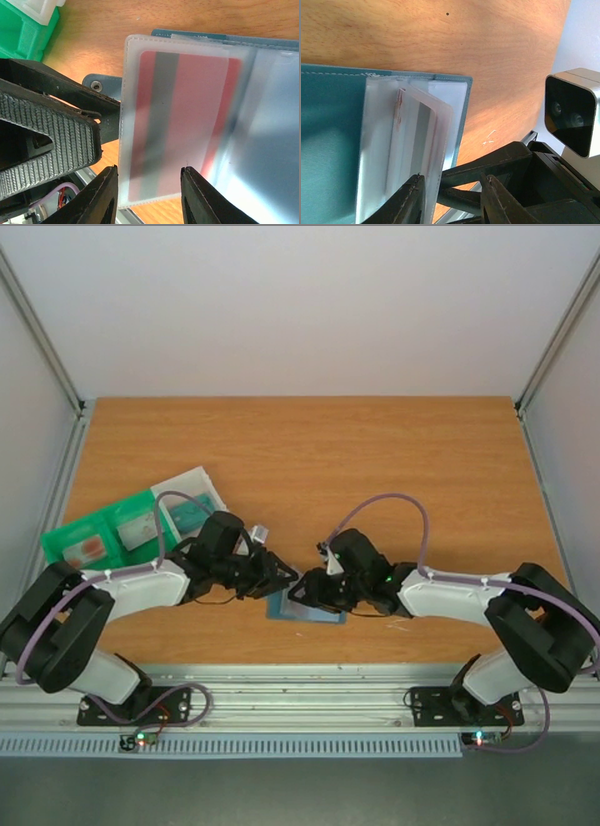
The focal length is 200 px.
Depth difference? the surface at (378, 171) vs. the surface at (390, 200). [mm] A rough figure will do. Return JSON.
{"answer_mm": 69}

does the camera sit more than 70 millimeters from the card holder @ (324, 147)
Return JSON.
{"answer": true}

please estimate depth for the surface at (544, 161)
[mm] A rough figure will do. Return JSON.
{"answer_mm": 138}

